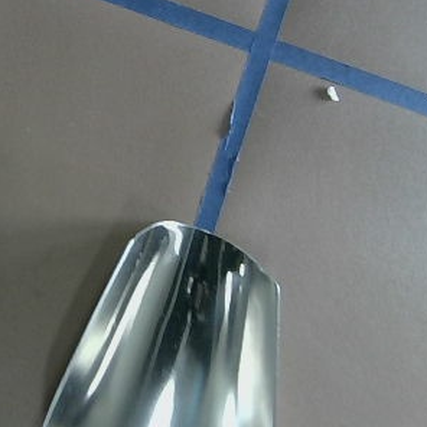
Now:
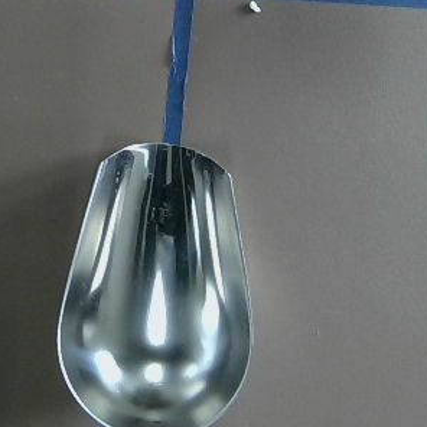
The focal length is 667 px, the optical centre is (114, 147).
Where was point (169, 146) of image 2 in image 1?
[205, 233]
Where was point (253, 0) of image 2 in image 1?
[331, 86]
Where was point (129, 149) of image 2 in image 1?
[164, 226]
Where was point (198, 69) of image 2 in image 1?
[253, 149]
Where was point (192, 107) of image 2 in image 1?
[237, 191]
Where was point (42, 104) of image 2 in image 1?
[59, 145]
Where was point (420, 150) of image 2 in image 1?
out of view
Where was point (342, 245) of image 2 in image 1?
[365, 387]
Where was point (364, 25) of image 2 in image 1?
out of view
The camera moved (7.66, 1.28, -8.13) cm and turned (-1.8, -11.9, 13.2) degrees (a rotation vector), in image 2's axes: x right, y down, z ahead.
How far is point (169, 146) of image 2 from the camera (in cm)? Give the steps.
In image 1: (205, 233)
Lens distortion: small
Without the rotation = (205, 233) rotated by (1.8, 11.9, -13.2) degrees = (367, 175)
Disparity in x = 367 − 169 = 198 px
Pixels from centre = 367 − 114 = 253 px
Depth = (focal length × move right − pixels from centre × move ahead) / disparity = (667 × 7.66 − 253 × (-8.13)) / 198 = (5109.22 − (-2056.89)) / 198 = 7166.11 / 198 = 36.2 cm
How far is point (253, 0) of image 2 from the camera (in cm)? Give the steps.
In image 1: (331, 86)
Lens distortion: small
Without the rotation = (331, 86) rotated by (1.8, 11.9, -13.2) degrees = (473, -12)
Disparity in x = 473 − 253 = 220 px
Pixels from centre = 473 − 114 = 359 px
Depth = (focal length × move right − pixels from centre × move ahead) / disparity = (667 × 7.66 − 359 × (-8.13)) / 220 = (5109.22 − (-2918.67)) / 220 = 8027.89 / 220 = 36.5 cm
